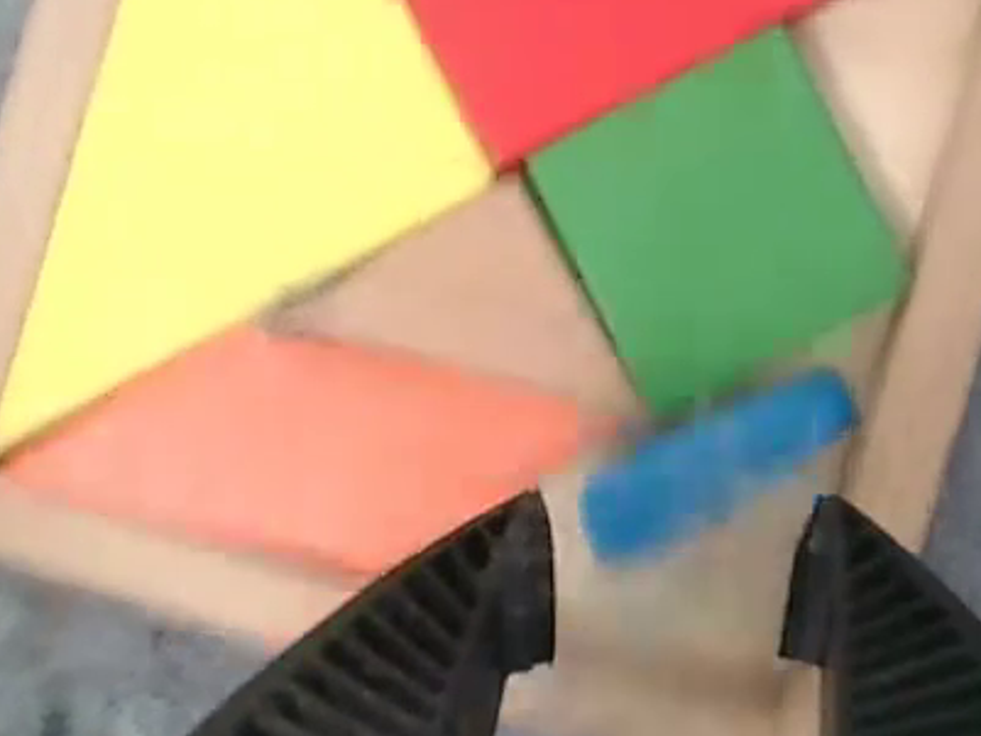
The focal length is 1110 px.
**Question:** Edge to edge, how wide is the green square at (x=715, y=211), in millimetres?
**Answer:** It measures about 39 mm.

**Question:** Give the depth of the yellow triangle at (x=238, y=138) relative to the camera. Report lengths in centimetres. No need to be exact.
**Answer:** It's 15 cm away.

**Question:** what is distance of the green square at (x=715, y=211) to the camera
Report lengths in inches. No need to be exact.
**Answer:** 6 in or so.

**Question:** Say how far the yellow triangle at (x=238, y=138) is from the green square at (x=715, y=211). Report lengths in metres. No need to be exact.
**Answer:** They're about 0.06 m apart.

